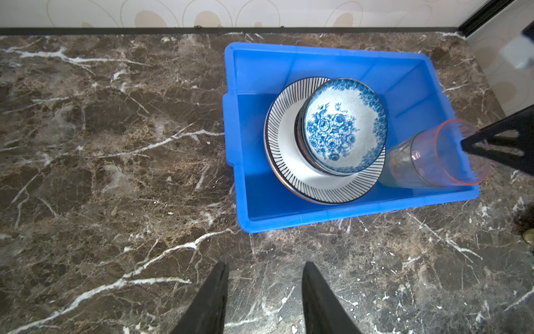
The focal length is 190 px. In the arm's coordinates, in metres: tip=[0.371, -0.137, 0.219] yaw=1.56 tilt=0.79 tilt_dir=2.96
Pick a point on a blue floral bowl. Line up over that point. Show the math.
Blue floral bowl: at (343, 127)
Going straight down, the gripper lands at: (239, 245)
Gap right in the image ≈ 0.148 m
Gap up in the image ≈ 0.160 m
Image right, in the arm's axes = (cos(yaw), sin(yaw)) = (cos(1.56), sin(1.56)) = (0.011, 1.000)
Image up, in the arm's axes = (-sin(yaw), cos(yaw)) = (-1.000, 0.011)
Move = gap right × image right + gap up × image up = 0.148 × (0.011, 1.000) + 0.160 × (-1.000, 0.011) = (-0.158, 0.150) m
New position = tip + move = (0.371, -0.137) + (-0.158, 0.150) = (0.213, 0.013) m
Distance to move = √((-0.158)² + 0.150²) = 0.218 m
Lined up before the move (within 0.02 m)? 0.218 ≥ 0.02, so no
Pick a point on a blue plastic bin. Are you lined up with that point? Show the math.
Blue plastic bin: at (231, 138)
Going straight down, the gripper lands at: (239, 245)
Gap right in the image ≈ -0.020 m
Gap up in the image ≈ 0.120 m
Image right, in the arm's axes = (cos(yaw), sin(yaw)) = (cos(1.56), sin(1.56)) = (0.011, 1.000)
Image up, in the arm's axes = (-sin(yaw), cos(yaw)) = (-1.000, 0.011)
Move = gap right × image right + gap up × image up = -0.020 × (0.011, 1.000) + 0.120 × (-1.000, 0.011) = (-0.120, -0.019) m
New position = tip + move = (0.371, -0.137) + (-0.120, -0.019) = (0.251, -0.156) m
Distance to move = √((-0.120)² + (-0.019)²) = 0.121 m
Lined up (within 0.02 m)? 0.121 ≥ 0.02, so no
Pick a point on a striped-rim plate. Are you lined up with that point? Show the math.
Striped-rim plate: at (286, 161)
Going straight down, the gripper lands at: (239, 245)
Gap right in the image ≈ 0.067 m
Gap up in the image ≈ 0.117 m
Image right, in the arm's axes = (cos(yaw), sin(yaw)) = (cos(1.56), sin(1.56)) = (0.011, 1.000)
Image up, in the arm's axes = (-sin(yaw), cos(yaw)) = (-1.000, 0.011)
Move = gap right × image right + gap up × image up = 0.067 × (0.011, 1.000) + 0.117 × (-1.000, 0.011) = (-0.116, 0.068) m
New position = tip + move = (0.371, -0.137) + (-0.116, 0.068) = (0.255, -0.069) m
Distance to move = √((-0.116)² + 0.068²) = 0.134 m
Lined up (within 0.02 m)? 0.134 ≥ 0.02, so no
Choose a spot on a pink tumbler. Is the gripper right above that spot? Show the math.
Pink tumbler: at (433, 156)
Going straight down, the gripper lands at: (239, 245)
Gap right in the image ≈ 0.242 m
Gap up in the image ≈ 0.106 m
Image right, in the arm's axes = (cos(yaw), sin(yaw)) = (cos(1.56), sin(1.56)) = (0.011, 1.000)
Image up, in the arm's axes = (-sin(yaw), cos(yaw)) = (-1.000, 0.011)
Move = gap right × image right + gap up × image up = 0.242 × (0.011, 1.000) + 0.106 × (-1.000, 0.011) = (-0.103, 0.243) m
New position = tip + move = (0.371, -0.137) + (-0.103, 0.243) = (0.268, 0.106) m
Distance to move = √((-0.103)² + 0.243²) = 0.264 m
Lined up (within 0.02 m)? 0.264 ≥ 0.02, so no
